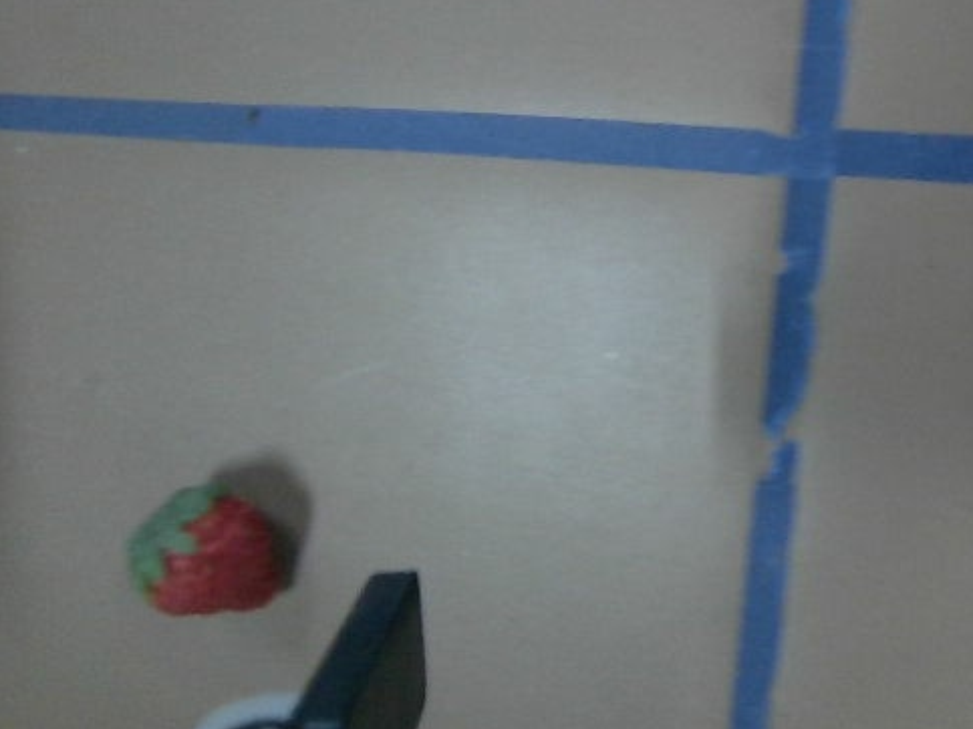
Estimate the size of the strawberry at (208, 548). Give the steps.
Actual size ~ 3.6 cm
Endpoints: (128, 557), (273, 542)
Size in the image = sqrt((273 - 128)**2 + (557 - 542)**2) = 146 px
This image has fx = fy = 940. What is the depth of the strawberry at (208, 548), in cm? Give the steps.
Depth = focal length * actual size / size in the image = 940 * 3.6 / 146 = 23.2 cm
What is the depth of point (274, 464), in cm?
24.3
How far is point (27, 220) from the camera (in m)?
0.26
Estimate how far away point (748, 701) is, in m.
0.22
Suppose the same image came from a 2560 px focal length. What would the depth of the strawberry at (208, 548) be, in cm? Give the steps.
Depth = focal length * actual size / size in the image = 2560 * 3.6 / 146 = 63.1 cm
